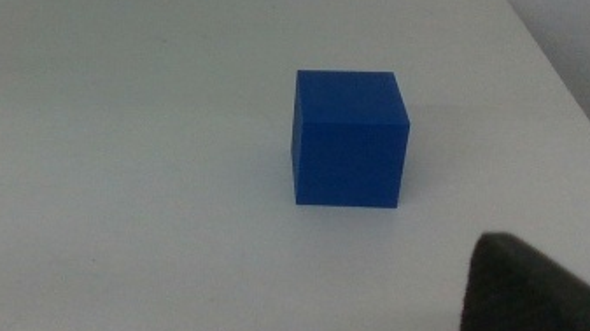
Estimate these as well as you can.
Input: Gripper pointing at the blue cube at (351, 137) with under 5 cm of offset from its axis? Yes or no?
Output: No
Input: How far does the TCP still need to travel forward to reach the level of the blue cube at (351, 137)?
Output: 235 mm
